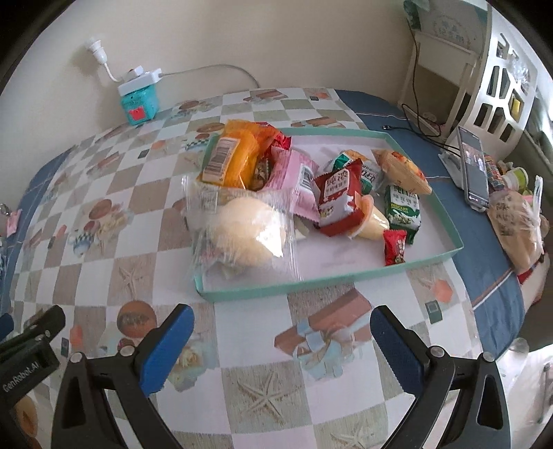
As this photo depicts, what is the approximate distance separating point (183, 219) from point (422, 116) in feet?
2.53

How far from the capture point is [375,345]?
163 mm

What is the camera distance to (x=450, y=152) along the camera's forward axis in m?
0.33

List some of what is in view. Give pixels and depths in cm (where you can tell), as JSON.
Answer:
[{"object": "teal tray", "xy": [346, 273]}, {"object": "counter", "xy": [263, 380], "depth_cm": 14.9}]

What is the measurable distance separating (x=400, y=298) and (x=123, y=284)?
29.9 centimetres

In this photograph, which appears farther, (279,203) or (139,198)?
(139,198)

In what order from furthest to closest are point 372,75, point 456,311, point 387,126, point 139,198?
point 372,75, point 387,126, point 139,198, point 456,311

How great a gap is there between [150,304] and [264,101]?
0.46m

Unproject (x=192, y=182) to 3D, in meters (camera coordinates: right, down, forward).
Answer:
(-0.069, -0.048, 0.153)

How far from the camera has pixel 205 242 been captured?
15.4cm

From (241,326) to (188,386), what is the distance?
7.6 centimetres

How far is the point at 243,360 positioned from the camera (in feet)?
0.52

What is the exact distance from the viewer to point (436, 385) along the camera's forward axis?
43 millimetres

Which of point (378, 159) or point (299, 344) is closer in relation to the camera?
point (299, 344)

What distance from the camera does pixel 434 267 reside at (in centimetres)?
20.5

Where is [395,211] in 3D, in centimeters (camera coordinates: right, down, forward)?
(12.8, -3.6, 21.0)

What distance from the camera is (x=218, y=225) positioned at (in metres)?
0.15

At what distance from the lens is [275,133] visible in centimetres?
24.8
